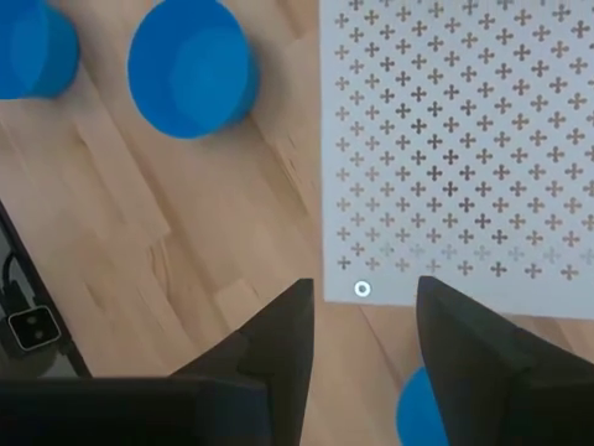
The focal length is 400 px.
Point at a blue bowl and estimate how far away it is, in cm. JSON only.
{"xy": [192, 66], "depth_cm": 38.0}
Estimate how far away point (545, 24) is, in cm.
18.3
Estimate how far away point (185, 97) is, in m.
0.385
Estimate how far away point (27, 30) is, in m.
0.429
